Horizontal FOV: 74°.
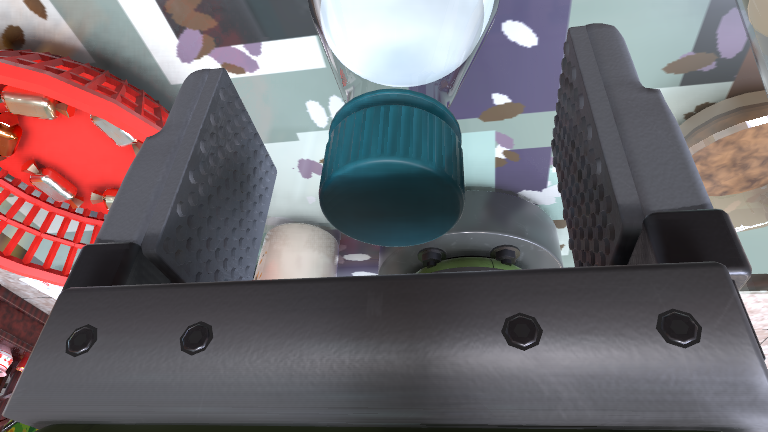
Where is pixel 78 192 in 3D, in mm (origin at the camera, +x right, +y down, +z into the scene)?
(-287, -22, 477)

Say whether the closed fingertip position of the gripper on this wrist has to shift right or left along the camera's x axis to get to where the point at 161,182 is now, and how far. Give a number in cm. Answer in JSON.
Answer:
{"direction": "left", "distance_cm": 4.7}

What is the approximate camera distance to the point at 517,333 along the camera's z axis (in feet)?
0.202

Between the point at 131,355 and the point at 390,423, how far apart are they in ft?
0.122

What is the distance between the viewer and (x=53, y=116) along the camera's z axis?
378 millimetres

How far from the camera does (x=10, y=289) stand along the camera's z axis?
1.743 meters

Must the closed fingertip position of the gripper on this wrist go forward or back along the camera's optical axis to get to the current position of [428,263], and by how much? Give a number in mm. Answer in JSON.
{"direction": "forward", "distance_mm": 317}

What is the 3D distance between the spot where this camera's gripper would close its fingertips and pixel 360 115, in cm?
2.3

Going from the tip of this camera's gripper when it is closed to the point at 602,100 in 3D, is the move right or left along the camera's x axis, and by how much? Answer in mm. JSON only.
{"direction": "right", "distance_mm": 36}

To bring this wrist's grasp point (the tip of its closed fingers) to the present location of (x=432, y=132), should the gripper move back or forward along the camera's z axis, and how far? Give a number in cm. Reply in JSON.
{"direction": "back", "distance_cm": 2.4}

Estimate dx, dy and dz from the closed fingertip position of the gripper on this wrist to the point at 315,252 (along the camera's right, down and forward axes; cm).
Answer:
(-7.0, 6.2, 35.8)

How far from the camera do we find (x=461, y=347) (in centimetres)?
6.2

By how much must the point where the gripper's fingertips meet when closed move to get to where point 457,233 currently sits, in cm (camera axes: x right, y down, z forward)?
(5.8, 4.2, 29.7)

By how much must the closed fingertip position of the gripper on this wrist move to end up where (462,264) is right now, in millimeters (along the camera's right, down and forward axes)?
(63, 68, 303)

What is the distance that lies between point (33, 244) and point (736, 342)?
56.3 centimetres

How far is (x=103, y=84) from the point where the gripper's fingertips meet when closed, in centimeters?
30.8

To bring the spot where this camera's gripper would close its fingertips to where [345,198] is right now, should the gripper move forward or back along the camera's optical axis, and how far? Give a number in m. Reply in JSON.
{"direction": "back", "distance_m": 0.020}

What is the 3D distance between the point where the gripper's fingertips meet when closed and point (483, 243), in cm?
32.1

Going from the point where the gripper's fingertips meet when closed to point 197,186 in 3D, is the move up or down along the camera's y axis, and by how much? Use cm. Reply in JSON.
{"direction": "down", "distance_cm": 2.1}

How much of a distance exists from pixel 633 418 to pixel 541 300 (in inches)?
0.64
